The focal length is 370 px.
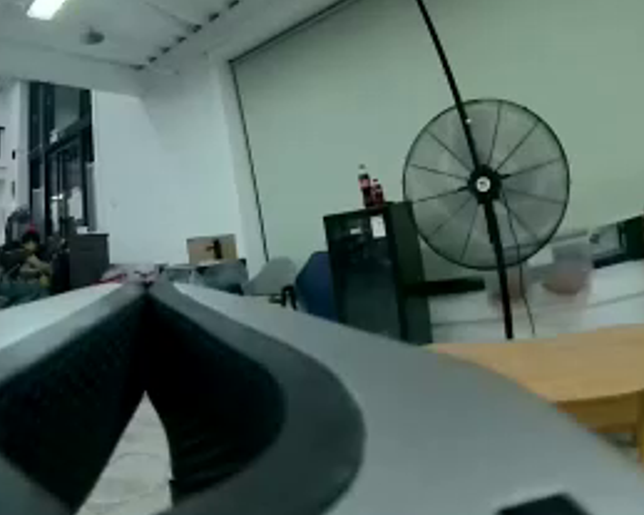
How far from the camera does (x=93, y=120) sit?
4.066m

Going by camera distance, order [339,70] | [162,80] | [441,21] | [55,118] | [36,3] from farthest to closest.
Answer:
[55,118] → [162,80] → [339,70] → [441,21] → [36,3]

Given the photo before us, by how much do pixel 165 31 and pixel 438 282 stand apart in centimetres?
302.6

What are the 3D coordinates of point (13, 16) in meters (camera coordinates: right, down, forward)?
(-2.225, -1.701, 1.723)

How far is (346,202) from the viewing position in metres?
2.941

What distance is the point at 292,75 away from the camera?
293.3 cm

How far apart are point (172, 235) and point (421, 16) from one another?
9.520 feet

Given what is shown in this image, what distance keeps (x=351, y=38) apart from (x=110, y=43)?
2210 millimetres

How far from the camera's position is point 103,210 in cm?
419.4

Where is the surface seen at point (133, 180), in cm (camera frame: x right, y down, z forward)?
(-205.5, -76.8, 380.3)

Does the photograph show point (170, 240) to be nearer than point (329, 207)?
No

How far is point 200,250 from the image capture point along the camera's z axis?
3322 millimetres

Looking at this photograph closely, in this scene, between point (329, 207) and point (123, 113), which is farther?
point (123, 113)

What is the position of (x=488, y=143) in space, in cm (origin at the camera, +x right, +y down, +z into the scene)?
(81.4, -47.8, 184.0)

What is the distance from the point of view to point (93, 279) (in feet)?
11.182

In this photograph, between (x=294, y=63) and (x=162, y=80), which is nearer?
(x=294, y=63)

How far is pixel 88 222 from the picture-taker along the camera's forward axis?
14.616ft

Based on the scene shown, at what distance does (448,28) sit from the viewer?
2.334m

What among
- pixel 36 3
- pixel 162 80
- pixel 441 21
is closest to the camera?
pixel 36 3

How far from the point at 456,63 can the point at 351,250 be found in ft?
4.571

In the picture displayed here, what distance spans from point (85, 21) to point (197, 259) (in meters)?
2.358

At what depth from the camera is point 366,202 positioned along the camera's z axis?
2300mm

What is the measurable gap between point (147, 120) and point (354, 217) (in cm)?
272.8
